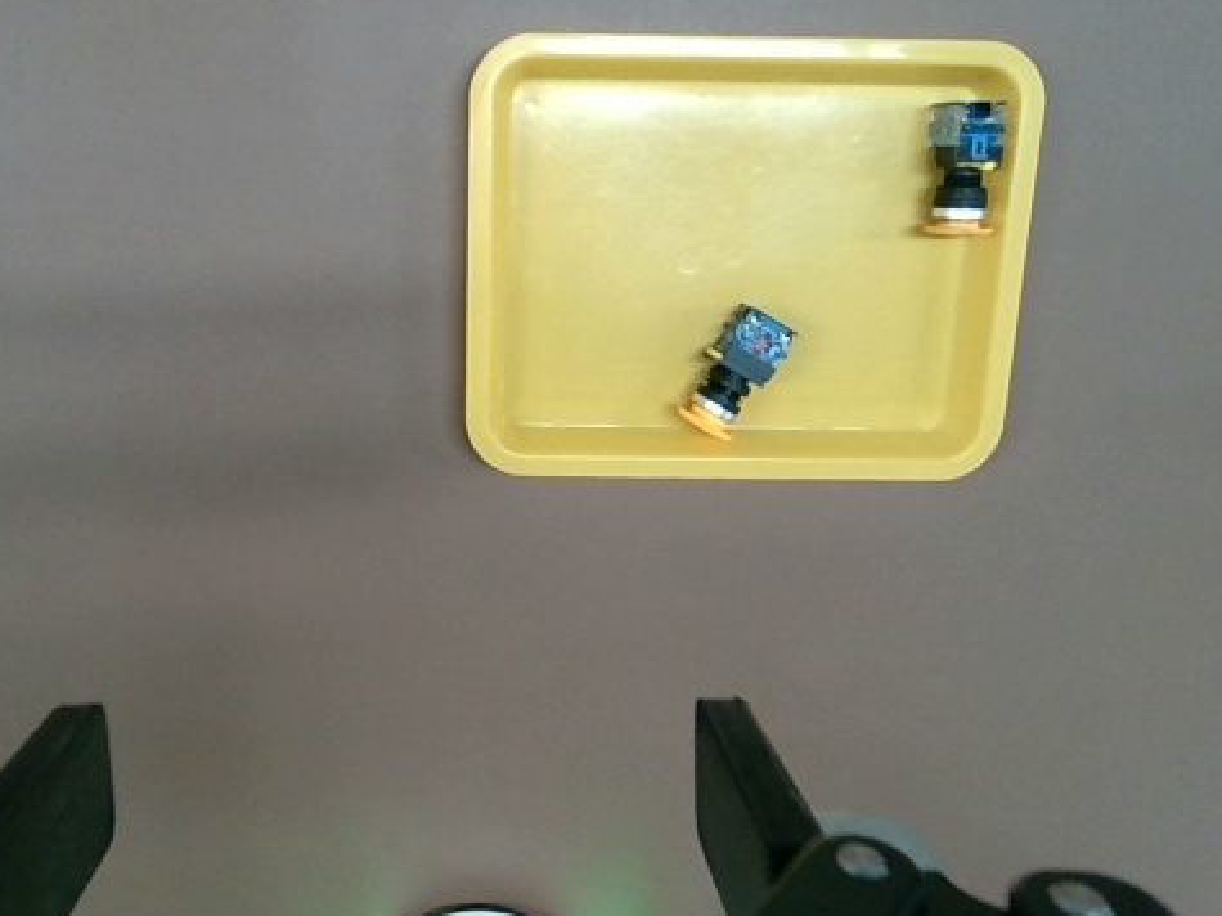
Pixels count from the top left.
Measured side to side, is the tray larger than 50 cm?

Nope

